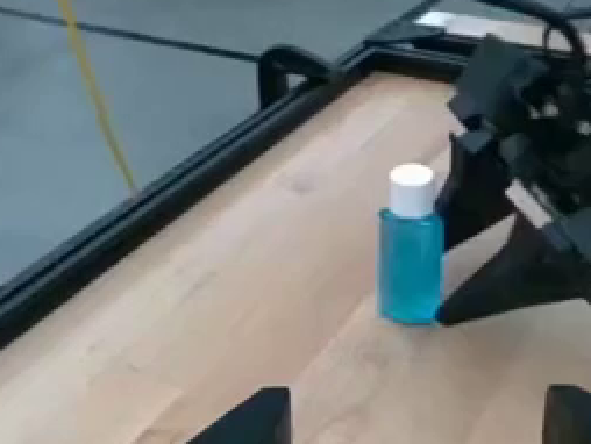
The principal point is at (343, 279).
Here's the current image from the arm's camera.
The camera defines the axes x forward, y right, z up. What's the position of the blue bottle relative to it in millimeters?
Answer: (388, 36, 21)
